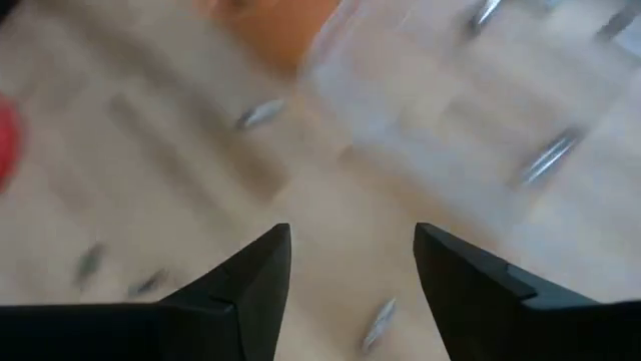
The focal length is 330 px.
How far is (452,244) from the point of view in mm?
87

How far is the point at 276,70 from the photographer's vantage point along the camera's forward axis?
0.331 metres

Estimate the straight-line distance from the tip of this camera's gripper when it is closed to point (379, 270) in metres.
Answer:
0.185

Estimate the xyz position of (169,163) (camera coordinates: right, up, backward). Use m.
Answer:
(-0.165, 0.018, -0.337)

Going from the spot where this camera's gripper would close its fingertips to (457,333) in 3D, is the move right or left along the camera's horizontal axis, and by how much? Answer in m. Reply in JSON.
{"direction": "right", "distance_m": 0.021}

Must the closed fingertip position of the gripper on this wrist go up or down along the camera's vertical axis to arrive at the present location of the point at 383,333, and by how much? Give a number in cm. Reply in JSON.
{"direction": "down", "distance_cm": 11.0}

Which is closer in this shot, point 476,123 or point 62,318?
point 62,318

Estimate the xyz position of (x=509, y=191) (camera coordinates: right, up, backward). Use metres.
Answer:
(0.154, -0.008, -0.273)

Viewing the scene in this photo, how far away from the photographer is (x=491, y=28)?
29.8 cm

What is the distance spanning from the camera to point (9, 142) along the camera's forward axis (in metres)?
0.378

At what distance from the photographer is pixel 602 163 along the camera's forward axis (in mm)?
263

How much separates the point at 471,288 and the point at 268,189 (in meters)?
0.257

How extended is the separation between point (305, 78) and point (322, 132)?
60 mm

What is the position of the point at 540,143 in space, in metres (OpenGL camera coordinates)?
(0.181, 0.032, -0.274)

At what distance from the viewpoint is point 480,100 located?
290mm

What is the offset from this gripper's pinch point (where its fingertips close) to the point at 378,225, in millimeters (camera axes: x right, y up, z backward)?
(34, -20, -179)

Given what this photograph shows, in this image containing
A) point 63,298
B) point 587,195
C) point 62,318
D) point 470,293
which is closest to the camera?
point 62,318

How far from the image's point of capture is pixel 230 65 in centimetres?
34.4

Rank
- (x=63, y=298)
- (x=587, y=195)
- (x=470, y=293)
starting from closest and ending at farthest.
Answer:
(x=470, y=293)
(x=587, y=195)
(x=63, y=298)

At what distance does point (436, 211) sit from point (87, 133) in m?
0.384

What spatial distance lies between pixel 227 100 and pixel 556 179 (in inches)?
12.33

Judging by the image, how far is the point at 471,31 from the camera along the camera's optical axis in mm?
301

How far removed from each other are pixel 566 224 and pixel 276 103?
0.277 m

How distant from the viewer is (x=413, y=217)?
284 mm

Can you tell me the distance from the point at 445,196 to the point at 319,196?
111mm

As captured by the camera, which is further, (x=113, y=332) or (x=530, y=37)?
(x=530, y=37)

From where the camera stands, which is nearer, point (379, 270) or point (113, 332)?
point (113, 332)
